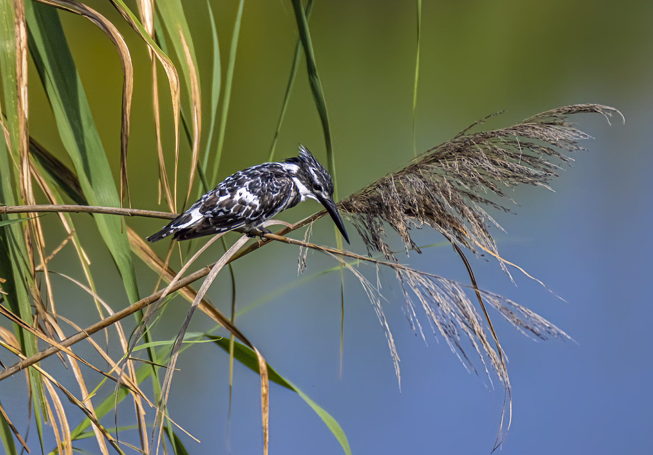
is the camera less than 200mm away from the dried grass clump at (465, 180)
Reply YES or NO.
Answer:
NO
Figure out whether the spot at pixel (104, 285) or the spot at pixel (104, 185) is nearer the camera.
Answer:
the spot at pixel (104, 185)
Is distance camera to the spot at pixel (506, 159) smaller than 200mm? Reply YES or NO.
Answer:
NO
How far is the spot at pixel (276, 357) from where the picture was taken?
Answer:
610mm
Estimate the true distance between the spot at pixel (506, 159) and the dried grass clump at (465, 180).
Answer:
43mm
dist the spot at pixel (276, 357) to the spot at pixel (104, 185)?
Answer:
345mm
